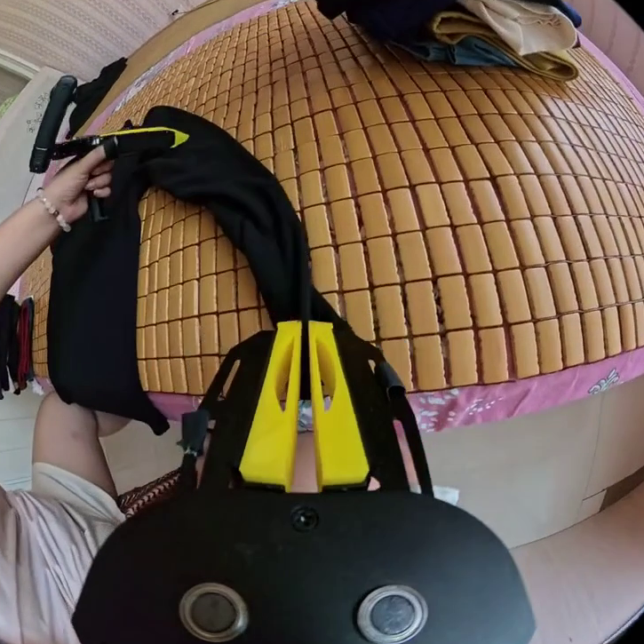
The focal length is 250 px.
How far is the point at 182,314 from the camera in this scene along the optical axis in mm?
229

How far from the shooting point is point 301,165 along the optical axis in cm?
20.9

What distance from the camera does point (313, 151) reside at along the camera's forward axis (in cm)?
20.7

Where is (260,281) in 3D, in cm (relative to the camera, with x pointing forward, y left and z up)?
(19.0, 4.8, 3.2)

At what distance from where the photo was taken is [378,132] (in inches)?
7.51

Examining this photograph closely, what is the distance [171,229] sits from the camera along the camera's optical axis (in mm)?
252

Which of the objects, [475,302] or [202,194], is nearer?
[475,302]

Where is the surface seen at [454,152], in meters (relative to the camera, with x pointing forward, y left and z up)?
(0.171, -0.118, 0.147)

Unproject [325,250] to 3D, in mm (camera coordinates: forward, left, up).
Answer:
(194, -3, 57)

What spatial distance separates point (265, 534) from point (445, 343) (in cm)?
16.1

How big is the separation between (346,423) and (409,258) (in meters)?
0.143

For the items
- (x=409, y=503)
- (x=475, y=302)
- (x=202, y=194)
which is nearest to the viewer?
(x=409, y=503)

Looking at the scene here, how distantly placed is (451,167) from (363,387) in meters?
0.201

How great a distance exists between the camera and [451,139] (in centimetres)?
17.2

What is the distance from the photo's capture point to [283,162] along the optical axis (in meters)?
0.215

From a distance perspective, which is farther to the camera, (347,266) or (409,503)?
(347,266)

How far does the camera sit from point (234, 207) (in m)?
0.211

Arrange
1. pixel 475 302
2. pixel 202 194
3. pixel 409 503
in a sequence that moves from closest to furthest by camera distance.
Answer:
1. pixel 409 503
2. pixel 475 302
3. pixel 202 194

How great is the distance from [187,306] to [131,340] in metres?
0.110

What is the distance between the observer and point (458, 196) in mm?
169

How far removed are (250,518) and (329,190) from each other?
0.222m

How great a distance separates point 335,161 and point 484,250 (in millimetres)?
148

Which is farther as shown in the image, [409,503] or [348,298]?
[348,298]
